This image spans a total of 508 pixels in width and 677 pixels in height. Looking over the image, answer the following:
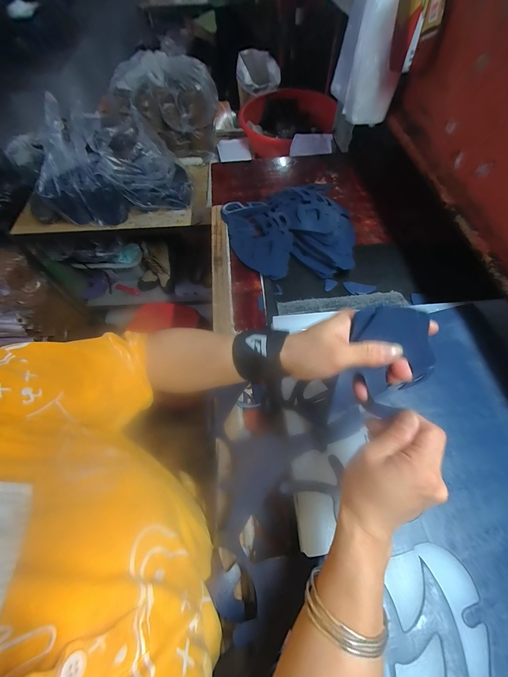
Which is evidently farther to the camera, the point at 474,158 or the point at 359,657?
the point at 474,158

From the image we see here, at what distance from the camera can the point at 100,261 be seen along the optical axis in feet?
3.838

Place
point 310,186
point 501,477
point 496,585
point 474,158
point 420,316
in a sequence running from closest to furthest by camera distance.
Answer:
1. point 420,316
2. point 496,585
3. point 501,477
4. point 474,158
5. point 310,186

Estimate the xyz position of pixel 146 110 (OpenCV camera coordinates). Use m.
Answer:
(-0.399, -0.847, 0.943)

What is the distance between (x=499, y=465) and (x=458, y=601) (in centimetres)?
15.7

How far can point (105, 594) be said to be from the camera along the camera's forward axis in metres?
0.159

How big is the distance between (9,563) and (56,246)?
1302 mm

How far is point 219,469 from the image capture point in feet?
1.095

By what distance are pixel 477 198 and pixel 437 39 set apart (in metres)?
0.307

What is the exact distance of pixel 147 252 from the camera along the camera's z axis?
1249 millimetres

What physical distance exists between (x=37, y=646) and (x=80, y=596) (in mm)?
23

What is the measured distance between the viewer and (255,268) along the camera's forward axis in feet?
1.755

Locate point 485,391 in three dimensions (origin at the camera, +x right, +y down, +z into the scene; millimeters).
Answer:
(325, 75, 358)

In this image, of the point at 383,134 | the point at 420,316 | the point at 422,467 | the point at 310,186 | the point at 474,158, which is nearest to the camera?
the point at 422,467

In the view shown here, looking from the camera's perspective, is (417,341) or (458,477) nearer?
(417,341)

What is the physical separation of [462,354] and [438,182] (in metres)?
0.327

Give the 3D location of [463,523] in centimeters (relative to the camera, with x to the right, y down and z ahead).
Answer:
(24.0, 21.1, 29.1)

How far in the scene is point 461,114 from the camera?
425mm

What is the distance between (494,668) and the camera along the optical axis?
0.786ft

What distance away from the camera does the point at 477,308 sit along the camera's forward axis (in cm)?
42.3

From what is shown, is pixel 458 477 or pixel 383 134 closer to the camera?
pixel 458 477

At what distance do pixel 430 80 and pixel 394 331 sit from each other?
575 millimetres

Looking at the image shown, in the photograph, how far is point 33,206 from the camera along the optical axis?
37.35 inches
